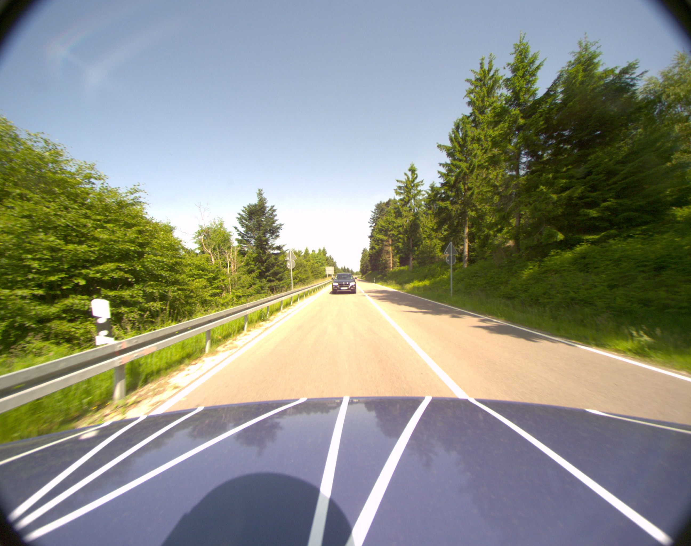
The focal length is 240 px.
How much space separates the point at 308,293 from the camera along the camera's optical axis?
18.8 meters

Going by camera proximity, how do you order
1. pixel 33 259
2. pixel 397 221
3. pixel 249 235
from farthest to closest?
pixel 397 221 → pixel 249 235 → pixel 33 259

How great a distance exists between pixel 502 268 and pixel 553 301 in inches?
190

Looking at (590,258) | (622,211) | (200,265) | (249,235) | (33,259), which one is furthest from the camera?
(249,235)

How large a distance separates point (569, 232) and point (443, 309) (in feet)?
27.7

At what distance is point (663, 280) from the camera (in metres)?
7.17

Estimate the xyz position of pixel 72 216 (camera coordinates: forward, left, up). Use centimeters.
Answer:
(603, 682, 147)

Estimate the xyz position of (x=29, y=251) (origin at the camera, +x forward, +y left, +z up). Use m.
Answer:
(5.95, 7.77, 0.59)

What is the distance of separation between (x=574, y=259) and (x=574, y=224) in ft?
9.77

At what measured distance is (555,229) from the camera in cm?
1242

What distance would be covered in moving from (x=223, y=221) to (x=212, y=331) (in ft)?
74.8

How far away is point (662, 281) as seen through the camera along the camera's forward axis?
7.38 m

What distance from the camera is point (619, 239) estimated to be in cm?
1114

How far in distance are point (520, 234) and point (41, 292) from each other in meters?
20.4

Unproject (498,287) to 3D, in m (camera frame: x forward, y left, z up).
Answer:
(13.63, -8.49, -0.65)

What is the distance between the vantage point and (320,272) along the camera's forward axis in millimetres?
69238

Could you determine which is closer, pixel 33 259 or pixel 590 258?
pixel 33 259

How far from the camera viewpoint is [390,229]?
50.0 m

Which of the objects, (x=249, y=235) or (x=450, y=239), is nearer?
(x=450, y=239)

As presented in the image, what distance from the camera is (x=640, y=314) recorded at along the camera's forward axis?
6769 mm

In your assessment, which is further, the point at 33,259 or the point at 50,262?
the point at 50,262

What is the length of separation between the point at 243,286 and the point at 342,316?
13.4 metres

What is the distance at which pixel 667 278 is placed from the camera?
295 inches
